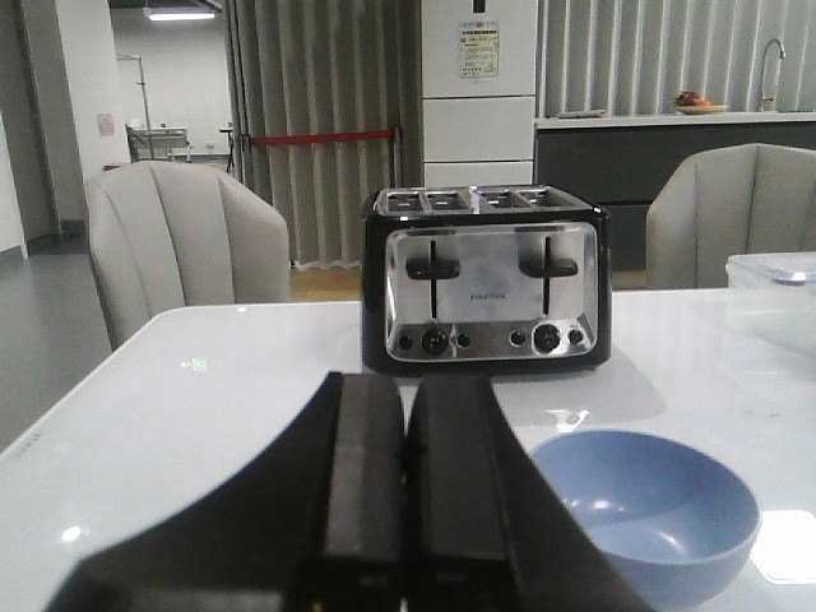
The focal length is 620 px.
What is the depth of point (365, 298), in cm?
64.7
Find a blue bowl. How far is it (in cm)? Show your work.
Position in the image: (644, 514)
Edges: (596, 430), (730, 582)
Apparent span = √((730 - 596)² + (582 - 430)²) = 203 px
Physical span ≈ 12.9 cm
Distance from the camera = focal length · physical span / apparent span = 620 · 12.9 / 203 = 39.4 cm
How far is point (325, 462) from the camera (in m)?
0.086
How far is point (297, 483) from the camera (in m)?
0.079
